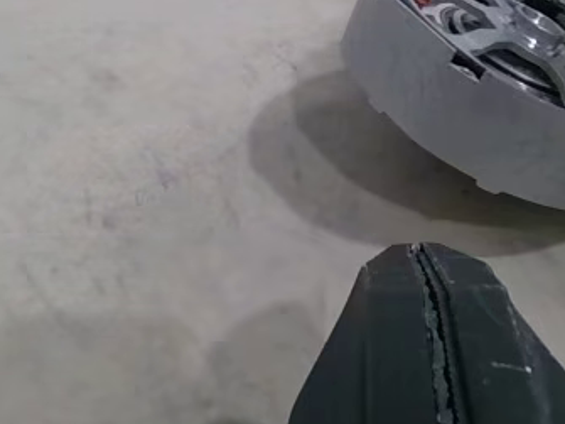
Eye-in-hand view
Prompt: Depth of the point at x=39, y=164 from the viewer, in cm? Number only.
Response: 18.0

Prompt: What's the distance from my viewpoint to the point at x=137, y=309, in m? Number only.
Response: 0.146

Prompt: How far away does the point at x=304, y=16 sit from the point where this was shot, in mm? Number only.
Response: 239

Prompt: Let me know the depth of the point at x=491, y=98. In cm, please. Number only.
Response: 14.2

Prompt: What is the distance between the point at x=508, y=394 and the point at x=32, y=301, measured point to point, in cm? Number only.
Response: 11.4

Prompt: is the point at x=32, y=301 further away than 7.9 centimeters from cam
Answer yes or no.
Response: Yes

